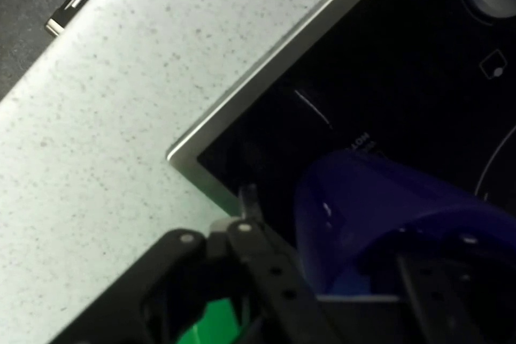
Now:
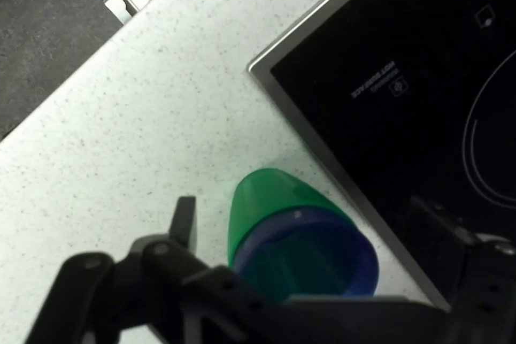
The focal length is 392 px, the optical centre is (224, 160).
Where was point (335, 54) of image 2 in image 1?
[286, 131]
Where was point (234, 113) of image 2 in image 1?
[160, 210]
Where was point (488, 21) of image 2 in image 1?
[498, 71]
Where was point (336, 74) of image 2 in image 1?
[290, 154]
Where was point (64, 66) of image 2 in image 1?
hidden
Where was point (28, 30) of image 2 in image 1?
[4, 45]
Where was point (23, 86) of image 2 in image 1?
hidden
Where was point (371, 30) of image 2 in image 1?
[333, 96]
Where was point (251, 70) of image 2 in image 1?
[172, 160]
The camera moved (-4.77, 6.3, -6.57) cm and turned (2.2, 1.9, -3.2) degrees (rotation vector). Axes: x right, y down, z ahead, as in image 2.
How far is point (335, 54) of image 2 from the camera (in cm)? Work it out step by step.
In image 1: (286, 131)
Lens distortion: small
Without the rotation = (286, 131) rotated by (-2.2, -1.9, 3.2) degrees = (274, 149)
Parallax in y = 149 - 54 = 95 px
Pixels from centre = 149 - 160 = -11 px
Depth = (focal length · move down - pixels from centre · move ahead) / parallax = (392 · 6.3 - (-11) · (-6.57)) / 95 = (2469.6 - 72.27) / 95 = 2397.33 / 95 = 25.2 cm
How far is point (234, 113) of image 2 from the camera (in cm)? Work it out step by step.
In image 1: (160, 210)
Lens distortion: small
Without the rotation = (160, 210) rotated by (-2.2, -1.9, 3.2) degrees = (143, 222)
Parallax in y = 222 - 113 = 109 px
Pixels from centre = 222 - 160 = 62 px
Depth = (focal length · move down - pixels from centre · move ahead) / parallax = (392 · 6.3 - 62 · (-6.57)) / 109 = (2469.6 - (-407.34)) / 109 = 2876.94 / 109 = 26.4 cm
